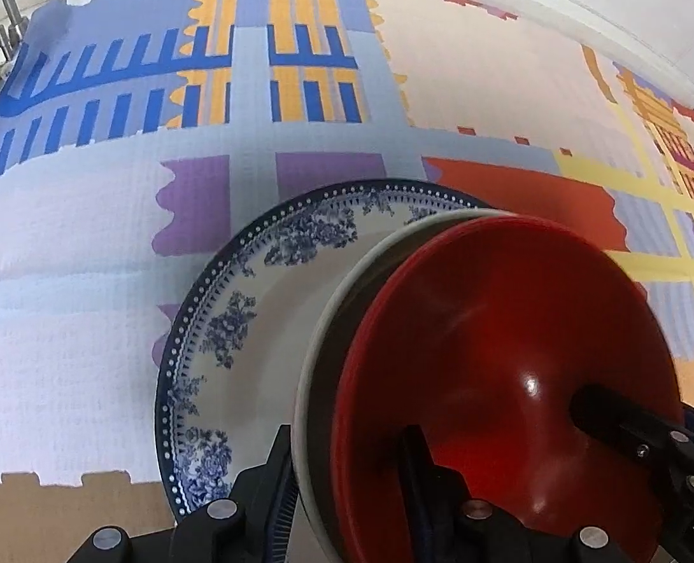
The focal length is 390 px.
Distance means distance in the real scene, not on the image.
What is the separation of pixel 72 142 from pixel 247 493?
227mm

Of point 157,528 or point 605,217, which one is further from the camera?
point 605,217

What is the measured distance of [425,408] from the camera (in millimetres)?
129

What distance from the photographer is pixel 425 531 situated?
6.8 centimetres

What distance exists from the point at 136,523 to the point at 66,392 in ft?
0.22

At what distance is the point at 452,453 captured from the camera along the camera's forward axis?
0.13 m

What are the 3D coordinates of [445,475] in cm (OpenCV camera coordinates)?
(2.5, 4.8, 8.7)

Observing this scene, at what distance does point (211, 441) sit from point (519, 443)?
119 millimetres

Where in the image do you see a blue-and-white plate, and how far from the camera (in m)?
(242, 338), 0.145 m

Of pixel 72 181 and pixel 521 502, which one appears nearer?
pixel 521 502

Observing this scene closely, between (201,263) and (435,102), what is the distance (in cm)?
19.2

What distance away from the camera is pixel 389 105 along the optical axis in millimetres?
241

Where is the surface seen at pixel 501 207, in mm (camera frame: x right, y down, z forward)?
(96, -49, 231)

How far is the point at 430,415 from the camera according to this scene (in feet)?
0.42

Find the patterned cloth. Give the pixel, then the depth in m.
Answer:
(57, 319), 0.151 m

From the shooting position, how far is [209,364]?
0.14 metres

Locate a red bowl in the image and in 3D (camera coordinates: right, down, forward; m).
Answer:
(502, 364), at (0.060, 0.030, 0.139)

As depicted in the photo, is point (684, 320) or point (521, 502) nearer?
point (521, 502)

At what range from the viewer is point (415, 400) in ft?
0.41

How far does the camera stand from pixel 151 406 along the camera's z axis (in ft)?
0.48
